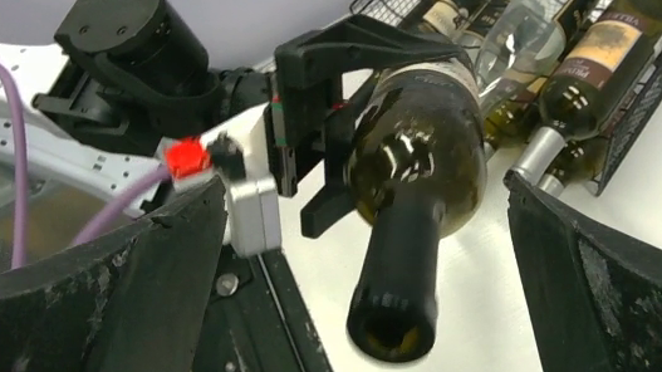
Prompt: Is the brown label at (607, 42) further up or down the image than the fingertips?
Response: up

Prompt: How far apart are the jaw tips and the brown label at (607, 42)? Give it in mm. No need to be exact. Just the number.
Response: 433

